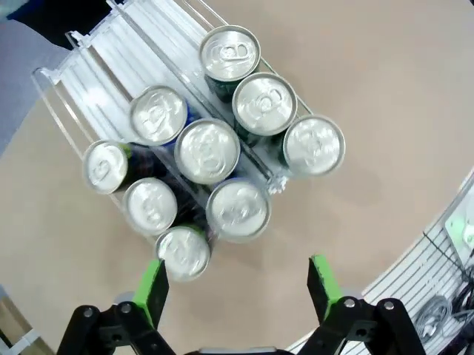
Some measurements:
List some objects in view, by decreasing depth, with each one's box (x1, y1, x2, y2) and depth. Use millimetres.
- gray coiled cable: [414, 295, 452, 344], 501 mm
- white wire rack: [287, 172, 474, 355], 493 mm
- white wire rack: [33, 0, 287, 206], 338 mm
- silver beverage can: [155, 226, 211, 281], 236 mm
- silver beverage can: [122, 178, 178, 236], 234 mm
- silver beverage can: [83, 141, 129, 194], 231 mm
- silver beverage can: [206, 178, 271, 243], 215 mm
- silver beverage can: [174, 118, 241, 185], 212 mm
- silver beverage can: [130, 86, 198, 146], 212 mm
- silver beverage can: [280, 115, 346, 175], 209 mm
- silver beverage can: [232, 72, 298, 144], 208 mm
- silver beverage can: [199, 25, 261, 102], 205 mm

